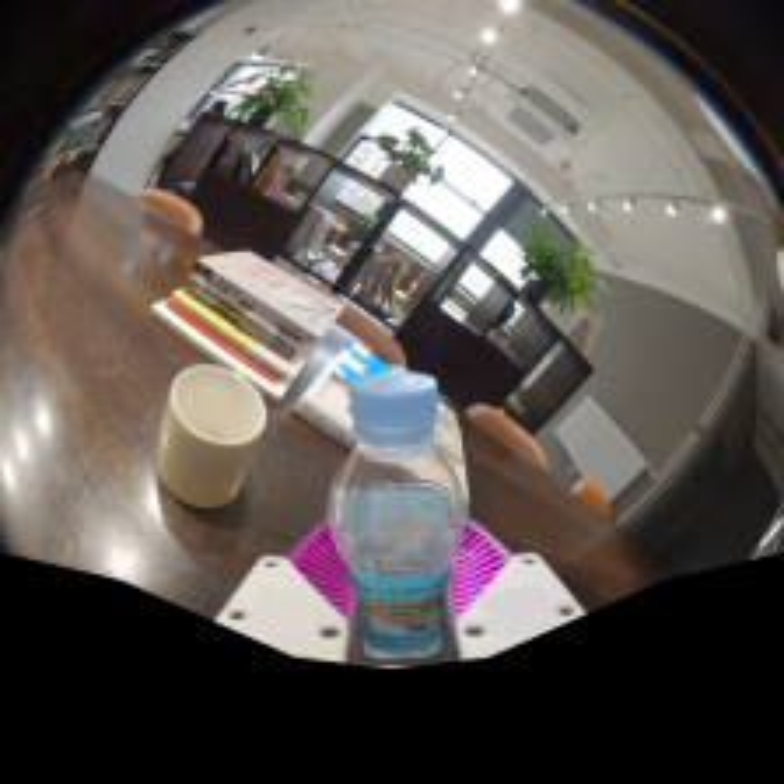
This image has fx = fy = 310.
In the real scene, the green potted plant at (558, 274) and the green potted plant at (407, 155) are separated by 1.092 metres, point to point.
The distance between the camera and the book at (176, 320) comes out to 0.332 metres.
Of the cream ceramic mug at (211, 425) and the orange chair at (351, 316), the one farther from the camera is the orange chair.
